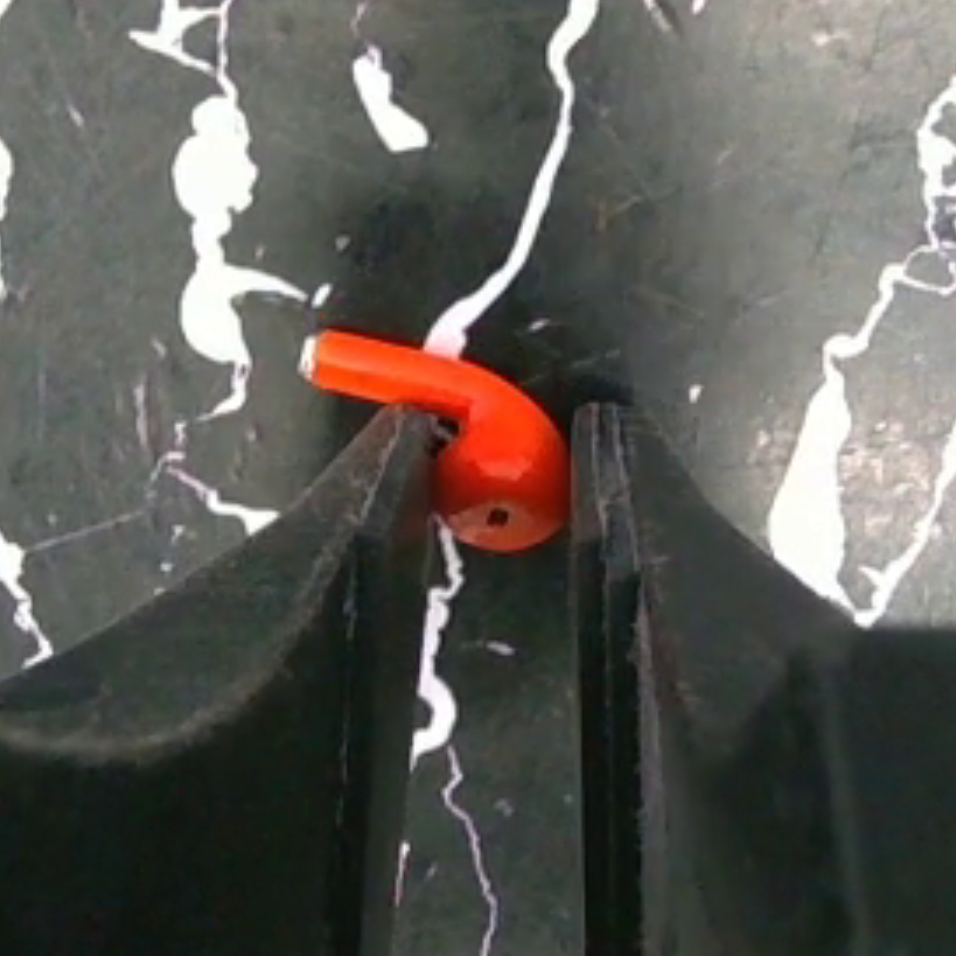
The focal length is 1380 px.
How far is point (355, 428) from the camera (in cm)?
15.3
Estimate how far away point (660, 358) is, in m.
0.151
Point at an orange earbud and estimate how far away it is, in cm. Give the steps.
Pixel: (502, 474)
Opposite edges: (370, 337), (552, 531)
Apparent span = √((552 − 370)² + (531 − 337)²) = 266 px
Physical span ≈ 2.9 cm
Depth = focal length × physical span / apparent span = 1380 × 2.9 / 266 = 15.0 cm
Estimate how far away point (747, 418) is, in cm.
15.3
